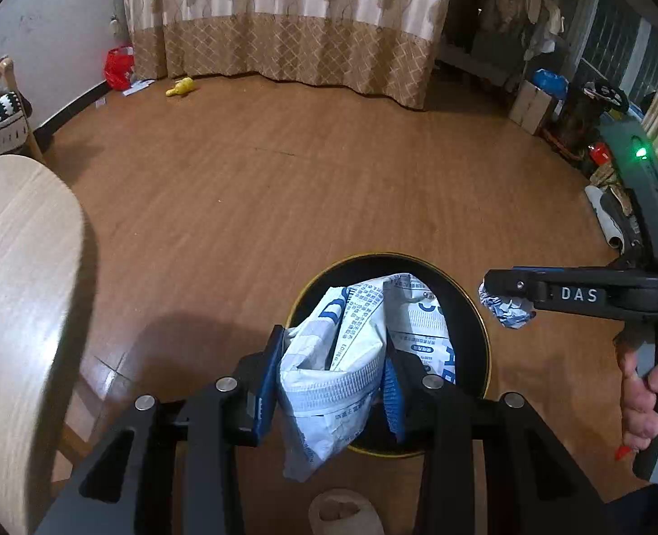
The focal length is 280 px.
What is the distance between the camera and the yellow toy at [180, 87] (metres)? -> 1.10 m
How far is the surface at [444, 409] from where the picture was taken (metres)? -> 0.06 m
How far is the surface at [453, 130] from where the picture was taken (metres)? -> 1.18 m
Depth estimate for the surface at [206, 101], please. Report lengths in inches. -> 42 in
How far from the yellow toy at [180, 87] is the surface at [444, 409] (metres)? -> 1.65 m
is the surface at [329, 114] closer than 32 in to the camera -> No
